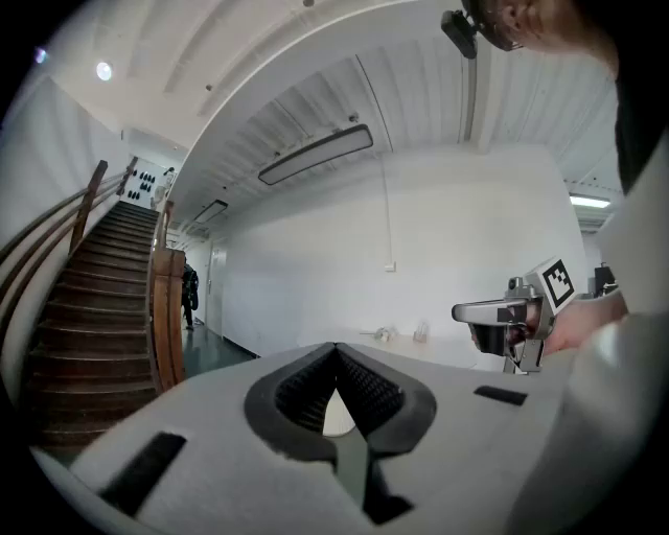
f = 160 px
the spot at (x=450, y=286) depth estimate (m): 1.09
distance camera to the spot at (x=321, y=228) (m): 1.76
viewer distance to the spot at (x=232, y=251) (m): 2.72
camera-to-spot at (x=341, y=194) distance (m): 1.70
depth reading for the spot at (x=297, y=194) (m): 2.05
depth at the spot at (x=248, y=276) (m): 2.33
the spot at (x=296, y=260) z distance from camera (m): 1.87
